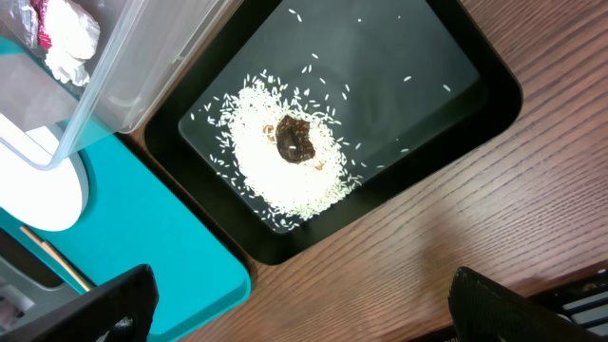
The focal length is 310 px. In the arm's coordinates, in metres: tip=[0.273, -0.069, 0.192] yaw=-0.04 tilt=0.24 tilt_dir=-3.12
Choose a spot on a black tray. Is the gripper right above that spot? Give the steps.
Black tray: at (446, 133)
Spot straight below the gripper: (357, 115)
Offset right in the image ≈ 0.073 m
Offset up in the image ≈ -0.009 m
Image right, in the arm's axes = (cos(yaw), sin(yaw)) = (cos(-0.04), sin(-0.04)) = (0.999, -0.040)
Image up, in the arm's axes = (-sin(yaw), cos(yaw)) = (0.040, 0.999)
Move = offset right × image right + offset up × image up = 0.073 × (0.999, -0.040) + (-0.009) × (0.040, 0.999) = (0.073, -0.012) m
Goal = tip + move = (0.273, -0.069) + (0.073, -0.012) = (0.346, -0.081) m
Length of the move = √(0.073² + (-0.012)²) = 0.074 m
Lined up (within 0.02 m)? 0.074 ≥ 0.02, so no
